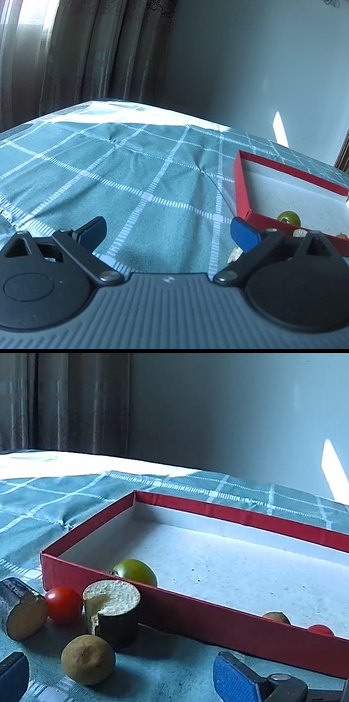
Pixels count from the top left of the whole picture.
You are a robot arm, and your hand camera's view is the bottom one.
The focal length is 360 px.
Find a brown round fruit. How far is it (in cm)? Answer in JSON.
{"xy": [87, 659], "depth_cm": 18.6}
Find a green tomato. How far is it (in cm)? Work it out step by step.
Pixel: (135, 571)
Endpoints: (115, 565), (155, 575)
Size in the image = √((155 - 115)² + (575 - 565)²) = 41 px
True size ≈ 2.9 cm
Distance from the camera = focal length · true size / size in the image = 360 · 2.9 / 41 = 25.5 cm
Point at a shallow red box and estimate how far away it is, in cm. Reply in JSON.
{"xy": [201, 624], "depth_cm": 22.1}
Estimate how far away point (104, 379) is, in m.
1.202
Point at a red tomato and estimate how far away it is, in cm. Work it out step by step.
Pixel: (64, 604)
Endpoints: (60, 586), (68, 625)
Size in the image = √((68 - 60)² + (625 - 586)²) = 40 px
True size ≈ 2.6 cm
Distance from the camera = focal length · true size / size in the image = 360 · 2.6 / 40 = 23.4 cm
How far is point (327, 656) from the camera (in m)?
0.193
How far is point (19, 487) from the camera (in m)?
0.505
